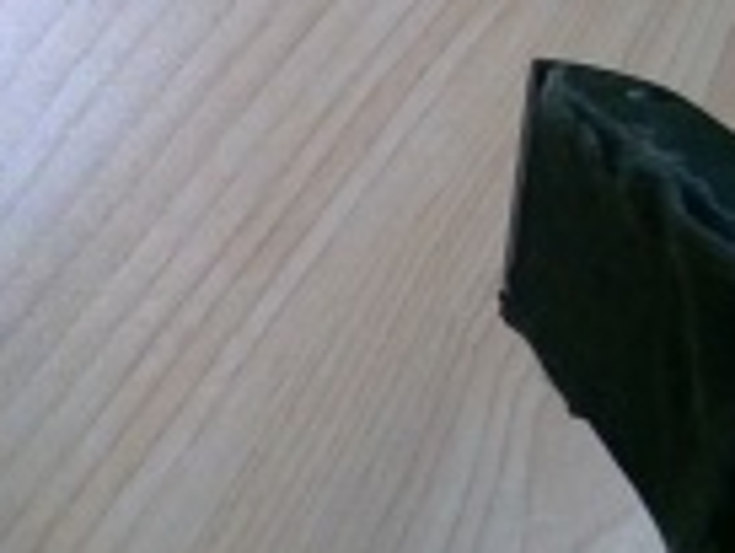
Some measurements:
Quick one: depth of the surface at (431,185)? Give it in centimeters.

roughly 20.0cm

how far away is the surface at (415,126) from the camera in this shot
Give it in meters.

roughly 0.202m

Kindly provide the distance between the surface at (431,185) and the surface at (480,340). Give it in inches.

roughly 1.0in

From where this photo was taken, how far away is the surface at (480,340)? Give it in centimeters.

roughly 19.3cm

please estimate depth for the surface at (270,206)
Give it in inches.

roughly 7.2in

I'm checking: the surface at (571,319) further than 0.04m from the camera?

yes

